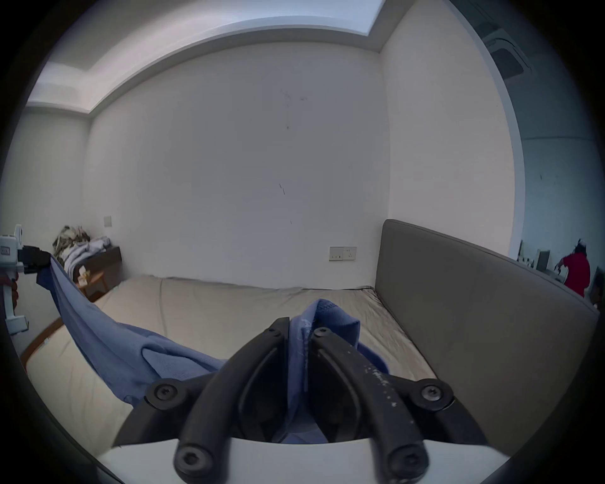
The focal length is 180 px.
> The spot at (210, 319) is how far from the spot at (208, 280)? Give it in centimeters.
~45.7cm
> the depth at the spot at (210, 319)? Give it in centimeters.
Close to 80.1cm.
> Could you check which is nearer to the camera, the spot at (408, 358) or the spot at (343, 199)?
I'd say the spot at (408, 358).
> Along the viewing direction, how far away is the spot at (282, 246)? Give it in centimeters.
The spot at (282, 246) sits about 112.4cm away.
